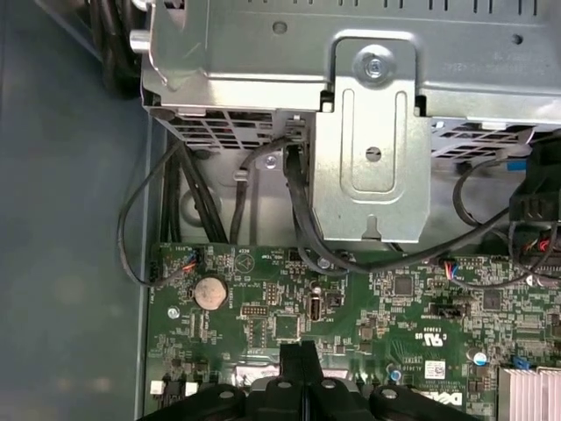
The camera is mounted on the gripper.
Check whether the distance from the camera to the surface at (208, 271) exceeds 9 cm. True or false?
True.
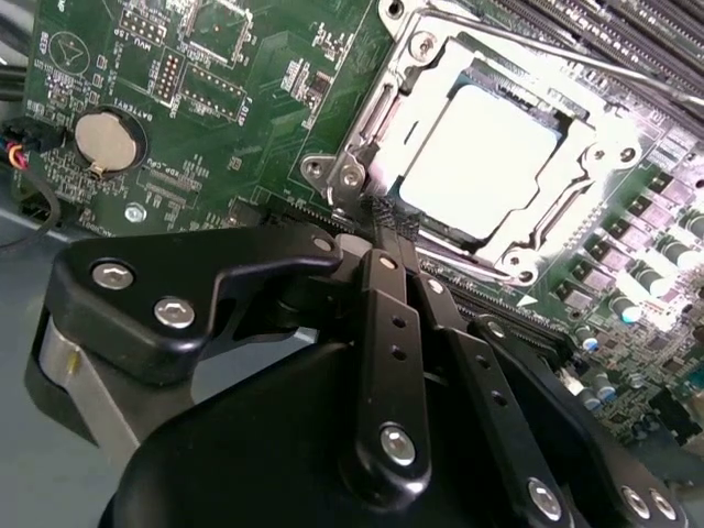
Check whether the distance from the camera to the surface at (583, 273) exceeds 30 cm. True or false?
False.
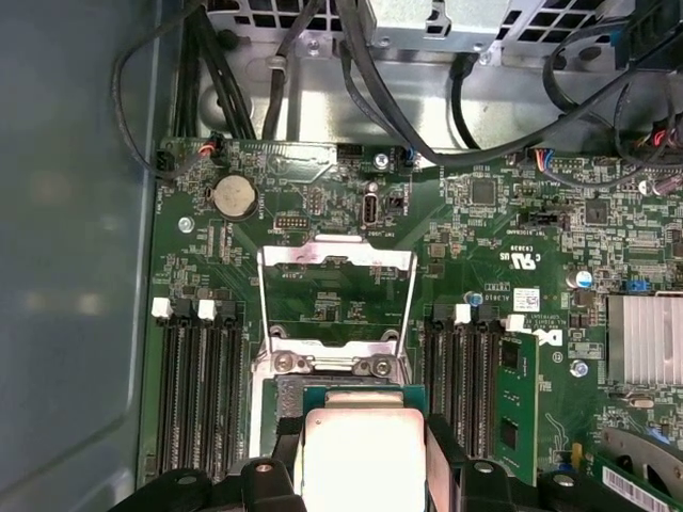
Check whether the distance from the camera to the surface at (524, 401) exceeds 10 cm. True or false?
True.
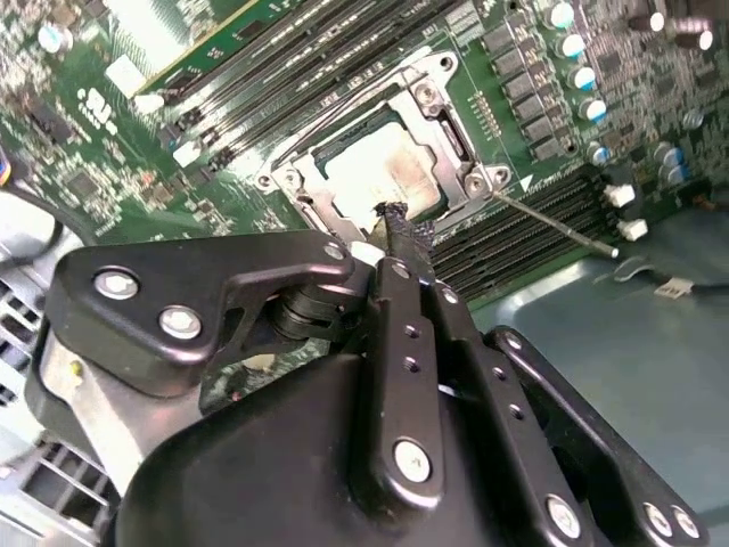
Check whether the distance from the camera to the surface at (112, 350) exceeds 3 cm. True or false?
True.
